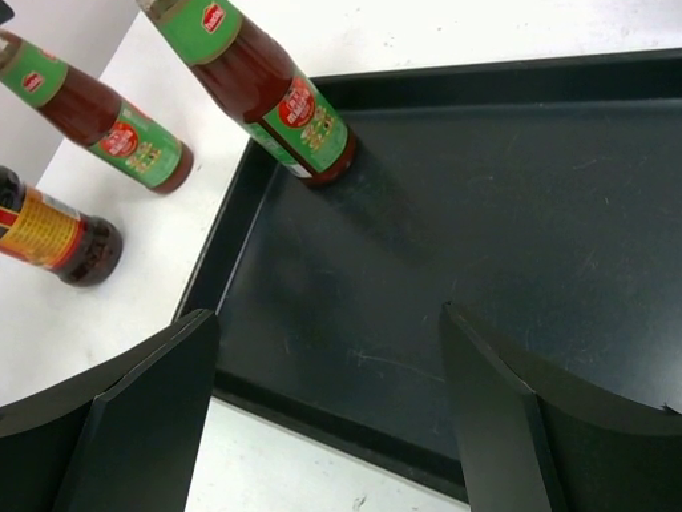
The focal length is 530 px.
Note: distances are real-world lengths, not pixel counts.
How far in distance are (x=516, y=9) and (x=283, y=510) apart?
35.3 centimetres

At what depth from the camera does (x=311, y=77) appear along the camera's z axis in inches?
15.74

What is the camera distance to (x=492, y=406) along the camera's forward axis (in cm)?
9.9

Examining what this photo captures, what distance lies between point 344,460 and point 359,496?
20 millimetres

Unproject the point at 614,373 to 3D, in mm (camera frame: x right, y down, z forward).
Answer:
(126, 54, 238)

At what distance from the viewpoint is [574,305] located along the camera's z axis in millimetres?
258

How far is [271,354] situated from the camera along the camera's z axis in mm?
343

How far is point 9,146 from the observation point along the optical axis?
64.4 cm

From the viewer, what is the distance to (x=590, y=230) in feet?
0.882

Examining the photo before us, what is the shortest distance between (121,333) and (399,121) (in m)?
0.280

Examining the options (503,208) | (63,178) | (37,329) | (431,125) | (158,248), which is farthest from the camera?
(63,178)

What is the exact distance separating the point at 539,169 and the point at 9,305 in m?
0.530

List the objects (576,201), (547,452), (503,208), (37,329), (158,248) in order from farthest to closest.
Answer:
(37,329) → (158,248) → (503,208) → (576,201) → (547,452)

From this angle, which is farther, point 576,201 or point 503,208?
point 503,208

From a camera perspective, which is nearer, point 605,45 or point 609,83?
point 609,83

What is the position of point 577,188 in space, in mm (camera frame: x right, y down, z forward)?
(129, -37, 281)

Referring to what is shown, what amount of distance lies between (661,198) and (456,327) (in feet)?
0.625

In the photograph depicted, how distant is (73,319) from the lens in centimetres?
47.2

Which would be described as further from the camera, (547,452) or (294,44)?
(294,44)

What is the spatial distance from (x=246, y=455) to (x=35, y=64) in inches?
11.92

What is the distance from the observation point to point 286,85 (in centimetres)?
30.7

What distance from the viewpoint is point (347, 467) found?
11.29 inches

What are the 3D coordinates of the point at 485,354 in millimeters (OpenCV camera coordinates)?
(29, 20, 104)
